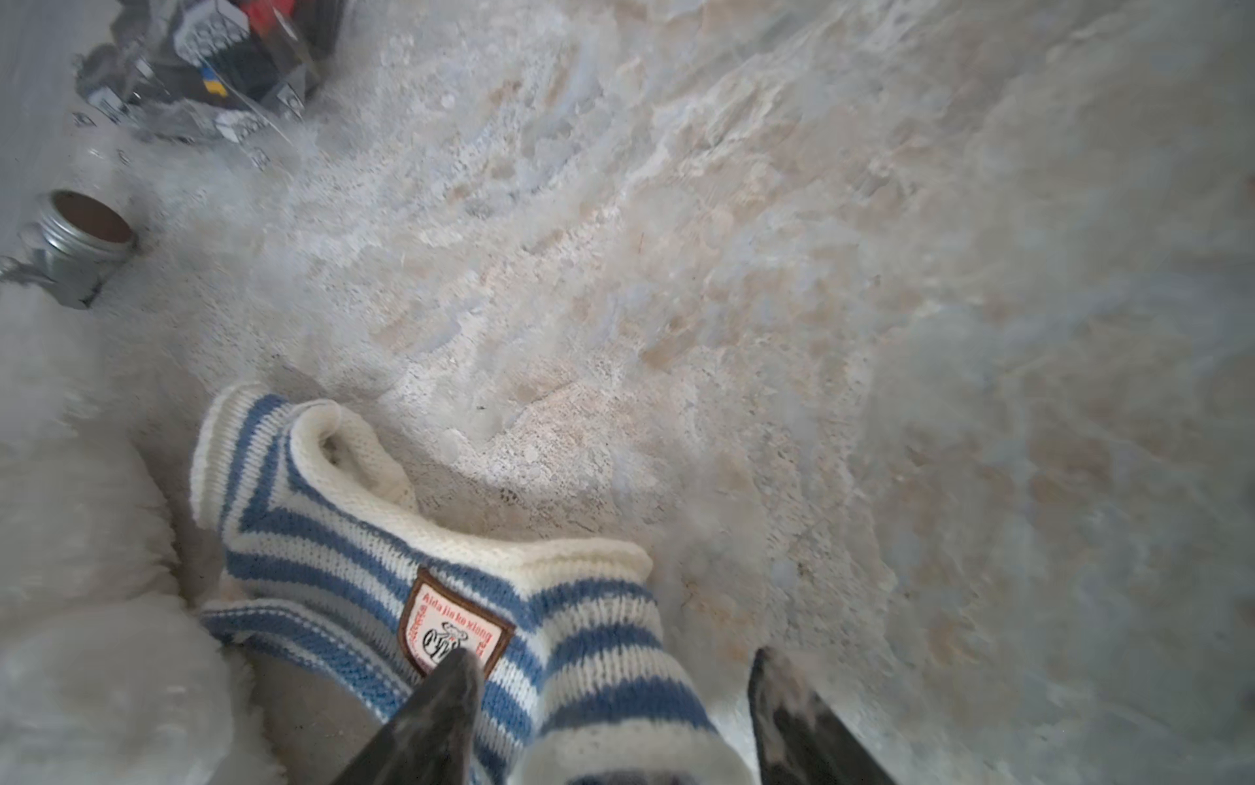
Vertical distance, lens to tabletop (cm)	12.9
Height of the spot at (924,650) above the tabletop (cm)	0.0
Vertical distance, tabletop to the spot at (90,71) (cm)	2.9
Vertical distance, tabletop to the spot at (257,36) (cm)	2.8
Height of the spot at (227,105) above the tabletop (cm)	2.9
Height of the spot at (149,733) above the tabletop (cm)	5.9
